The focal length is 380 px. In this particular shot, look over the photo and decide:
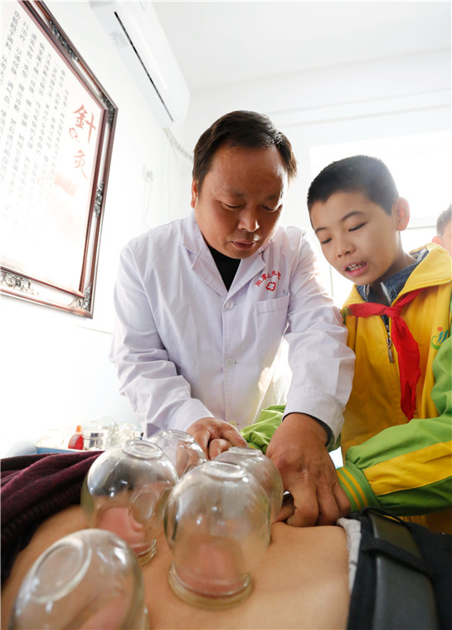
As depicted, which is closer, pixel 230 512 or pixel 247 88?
pixel 230 512

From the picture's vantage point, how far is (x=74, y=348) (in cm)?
155

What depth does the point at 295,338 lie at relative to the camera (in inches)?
39.3

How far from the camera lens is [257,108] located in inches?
106

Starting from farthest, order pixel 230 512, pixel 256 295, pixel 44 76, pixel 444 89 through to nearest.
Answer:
pixel 444 89 → pixel 44 76 → pixel 256 295 → pixel 230 512

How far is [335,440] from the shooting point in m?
0.77

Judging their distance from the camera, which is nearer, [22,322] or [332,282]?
[22,322]

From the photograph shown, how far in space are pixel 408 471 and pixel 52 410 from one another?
127cm

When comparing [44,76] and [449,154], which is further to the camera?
[449,154]

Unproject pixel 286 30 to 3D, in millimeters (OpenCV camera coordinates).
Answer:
(367, -1725, 2291)

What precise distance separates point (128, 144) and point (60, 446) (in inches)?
62.9

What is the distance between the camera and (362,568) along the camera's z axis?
1.08 feet

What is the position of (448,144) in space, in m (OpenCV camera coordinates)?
(1.47, -1.12, 2.50)

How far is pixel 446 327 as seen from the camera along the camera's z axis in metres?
0.74

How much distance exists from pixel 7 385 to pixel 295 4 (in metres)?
2.44

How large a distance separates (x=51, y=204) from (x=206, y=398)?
0.94m

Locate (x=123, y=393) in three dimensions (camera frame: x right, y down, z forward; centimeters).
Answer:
(-29, 22, 106)

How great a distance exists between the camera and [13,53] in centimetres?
127

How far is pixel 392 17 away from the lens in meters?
2.22

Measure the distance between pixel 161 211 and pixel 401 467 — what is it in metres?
2.28

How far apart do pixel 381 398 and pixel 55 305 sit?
46.0 inches

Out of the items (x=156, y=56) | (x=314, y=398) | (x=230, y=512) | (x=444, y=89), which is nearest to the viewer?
(x=230, y=512)

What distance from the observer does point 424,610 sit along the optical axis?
0.99 ft
